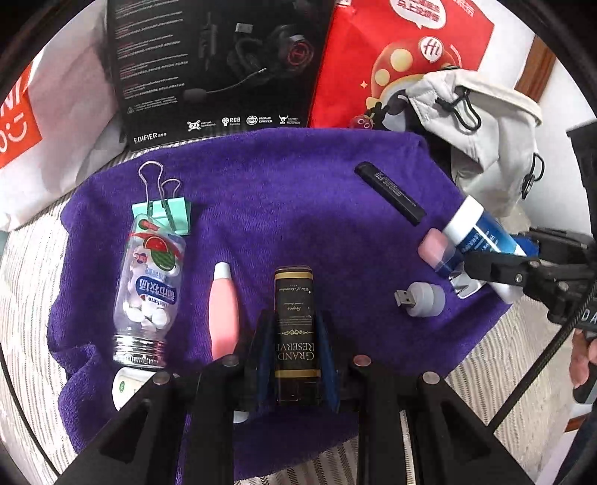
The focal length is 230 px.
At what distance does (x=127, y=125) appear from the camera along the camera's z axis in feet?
0.527

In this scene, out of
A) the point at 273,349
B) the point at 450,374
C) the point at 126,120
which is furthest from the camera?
the point at 126,120

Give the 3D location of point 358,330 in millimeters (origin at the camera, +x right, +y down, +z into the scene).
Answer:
(38, 44, 132)

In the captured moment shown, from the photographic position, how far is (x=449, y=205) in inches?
7.47

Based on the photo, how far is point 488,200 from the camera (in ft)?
0.677

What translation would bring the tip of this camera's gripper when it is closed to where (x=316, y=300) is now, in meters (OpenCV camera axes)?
(0.014, -0.009, 0.007)

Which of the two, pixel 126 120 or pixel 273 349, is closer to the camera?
pixel 273 349

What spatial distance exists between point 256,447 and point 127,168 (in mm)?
206

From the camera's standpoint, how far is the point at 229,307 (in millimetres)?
117

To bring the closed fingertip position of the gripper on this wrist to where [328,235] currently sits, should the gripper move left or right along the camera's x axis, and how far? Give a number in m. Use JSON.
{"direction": "right", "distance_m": 0.024}

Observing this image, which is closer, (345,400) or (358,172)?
(345,400)

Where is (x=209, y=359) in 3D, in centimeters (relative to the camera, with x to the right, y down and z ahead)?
(-4.7, 5.5, 11.1)

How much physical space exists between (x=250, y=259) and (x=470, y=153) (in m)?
0.235

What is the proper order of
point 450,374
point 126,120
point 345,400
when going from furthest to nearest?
point 126,120
point 450,374
point 345,400

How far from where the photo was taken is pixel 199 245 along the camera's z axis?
14.3cm

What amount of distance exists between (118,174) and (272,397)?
18.9cm

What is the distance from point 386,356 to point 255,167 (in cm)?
17.3

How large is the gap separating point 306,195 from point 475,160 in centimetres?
18.5

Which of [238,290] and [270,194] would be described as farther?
[270,194]

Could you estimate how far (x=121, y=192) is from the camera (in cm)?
13.5

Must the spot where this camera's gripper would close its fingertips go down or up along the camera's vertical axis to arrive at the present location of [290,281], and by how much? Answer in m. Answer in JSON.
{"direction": "up", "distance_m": 0.022}

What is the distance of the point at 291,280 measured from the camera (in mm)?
129

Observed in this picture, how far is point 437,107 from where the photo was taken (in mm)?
160

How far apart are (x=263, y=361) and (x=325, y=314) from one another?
0.139 ft

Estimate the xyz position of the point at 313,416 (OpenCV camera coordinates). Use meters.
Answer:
(0.010, 0.083, 0.100)

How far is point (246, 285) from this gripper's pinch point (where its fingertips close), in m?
0.035

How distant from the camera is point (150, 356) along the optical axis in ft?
0.278
